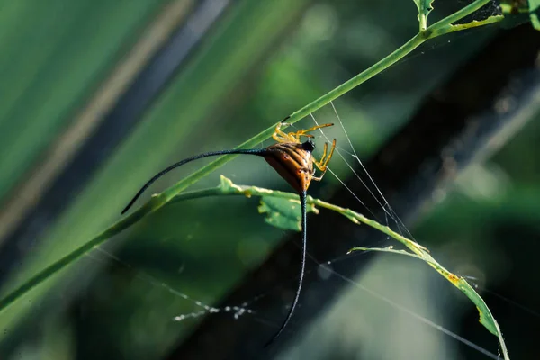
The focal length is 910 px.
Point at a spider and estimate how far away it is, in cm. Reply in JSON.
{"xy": [289, 169], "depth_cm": 13.1}
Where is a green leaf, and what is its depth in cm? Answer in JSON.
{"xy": [283, 212], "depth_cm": 14.3}
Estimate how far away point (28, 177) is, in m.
0.213
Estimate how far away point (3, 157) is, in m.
0.212
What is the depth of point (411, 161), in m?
0.189
